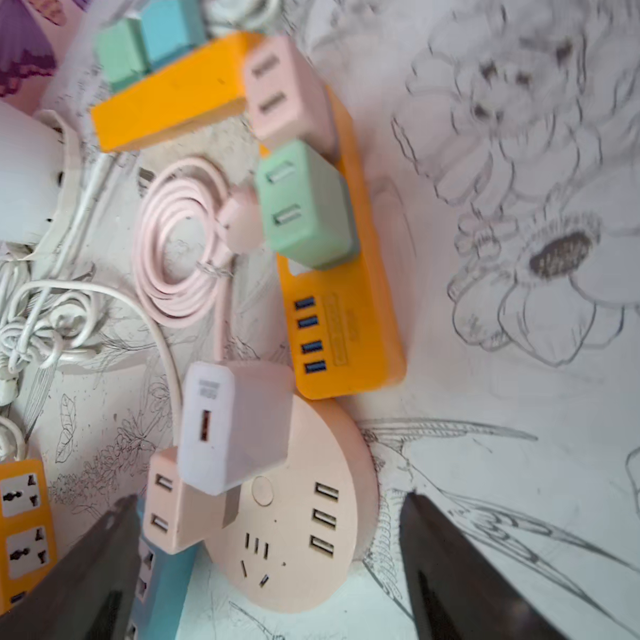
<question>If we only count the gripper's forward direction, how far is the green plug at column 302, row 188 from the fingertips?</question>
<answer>8.6 centimetres ahead.</answer>
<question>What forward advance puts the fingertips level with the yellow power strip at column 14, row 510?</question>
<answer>Approximately 16.6 centimetres.</answer>
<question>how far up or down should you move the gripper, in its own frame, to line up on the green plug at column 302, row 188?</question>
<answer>The TCP, moving up or down in the tool frame to center on the green plug at column 302, row 188, needs to go 6.6 centimetres up.</answer>
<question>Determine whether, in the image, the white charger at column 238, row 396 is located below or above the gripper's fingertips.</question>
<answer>The white charger at column 238, row 396 appears above the gripper's fingertips in the image.</answer>
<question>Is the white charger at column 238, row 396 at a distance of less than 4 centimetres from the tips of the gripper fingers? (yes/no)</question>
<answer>no</answer>
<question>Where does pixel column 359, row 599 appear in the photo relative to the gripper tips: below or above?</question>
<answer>Pixel column 359, row 599 appears below the gripper tips in the photo.</answer>
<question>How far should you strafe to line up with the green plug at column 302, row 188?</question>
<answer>Best guess: 1.2 centimetres to the right.</answer>
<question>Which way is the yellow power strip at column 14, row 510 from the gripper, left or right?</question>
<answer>The answer is left.</answer>
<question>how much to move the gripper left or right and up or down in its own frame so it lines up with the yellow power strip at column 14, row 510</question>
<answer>It's 24.8 centimetres to the left and 22.5 centimetres down in the gripper's frame.</answer>
